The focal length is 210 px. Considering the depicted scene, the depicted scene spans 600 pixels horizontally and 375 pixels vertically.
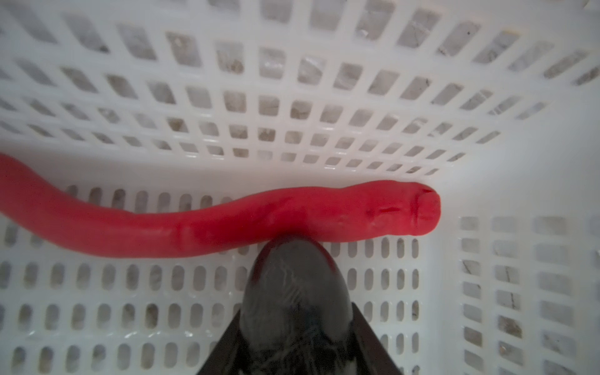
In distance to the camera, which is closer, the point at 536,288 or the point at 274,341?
the point at 274,341

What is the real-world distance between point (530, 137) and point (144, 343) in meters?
0.173

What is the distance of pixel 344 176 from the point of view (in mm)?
111

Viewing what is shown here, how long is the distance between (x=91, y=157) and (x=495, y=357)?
0.202 m

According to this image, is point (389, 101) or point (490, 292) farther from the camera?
point (490, 292)

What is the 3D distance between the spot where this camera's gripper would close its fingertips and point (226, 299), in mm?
33

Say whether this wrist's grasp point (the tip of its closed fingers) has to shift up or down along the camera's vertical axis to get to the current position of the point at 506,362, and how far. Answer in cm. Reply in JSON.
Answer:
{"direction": "down", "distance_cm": 1.7}

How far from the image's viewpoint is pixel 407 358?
0.112 m

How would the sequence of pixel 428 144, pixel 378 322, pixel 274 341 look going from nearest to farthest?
1. pixel 274 341
2. pixel 428 144
3. pixel 378 322

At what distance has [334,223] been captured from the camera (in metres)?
0.095

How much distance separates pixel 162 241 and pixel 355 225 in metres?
0.081

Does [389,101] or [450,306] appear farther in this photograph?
[450,306]

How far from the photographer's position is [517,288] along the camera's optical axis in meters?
0.091

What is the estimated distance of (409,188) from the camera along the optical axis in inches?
4.17

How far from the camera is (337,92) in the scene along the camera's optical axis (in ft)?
0.208

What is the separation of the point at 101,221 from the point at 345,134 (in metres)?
0.097

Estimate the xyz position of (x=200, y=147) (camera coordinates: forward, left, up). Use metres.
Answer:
(0.091, 0.041, 0.020)

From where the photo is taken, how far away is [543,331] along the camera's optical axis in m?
0.085

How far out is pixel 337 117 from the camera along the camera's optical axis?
0.075m

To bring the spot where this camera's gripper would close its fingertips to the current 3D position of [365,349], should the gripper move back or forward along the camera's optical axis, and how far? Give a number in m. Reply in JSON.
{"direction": "back", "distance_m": 0.027}

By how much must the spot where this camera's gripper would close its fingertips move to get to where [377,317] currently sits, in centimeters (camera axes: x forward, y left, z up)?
(1.7, -4.4, -0.8)

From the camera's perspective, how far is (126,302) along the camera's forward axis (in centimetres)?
9.3

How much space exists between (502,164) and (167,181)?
15.0 centimetres

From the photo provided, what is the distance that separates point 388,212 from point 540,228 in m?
0.058

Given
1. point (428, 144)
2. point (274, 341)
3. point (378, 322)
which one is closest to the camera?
point (274, 341)

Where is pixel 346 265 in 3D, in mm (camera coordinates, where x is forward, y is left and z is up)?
(111, -27, -33)

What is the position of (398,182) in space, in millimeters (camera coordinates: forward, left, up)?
(109, -53, 7)
